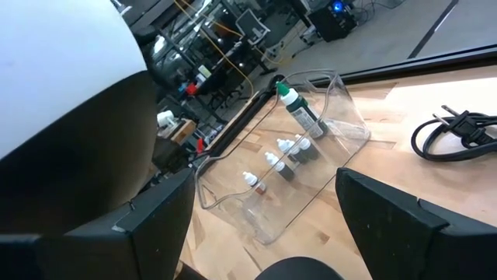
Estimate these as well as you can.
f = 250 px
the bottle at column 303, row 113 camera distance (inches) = 15.1
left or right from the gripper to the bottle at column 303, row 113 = right
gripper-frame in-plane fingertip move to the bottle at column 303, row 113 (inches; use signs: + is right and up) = 2.9, -1.7
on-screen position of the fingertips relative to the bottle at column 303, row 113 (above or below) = below
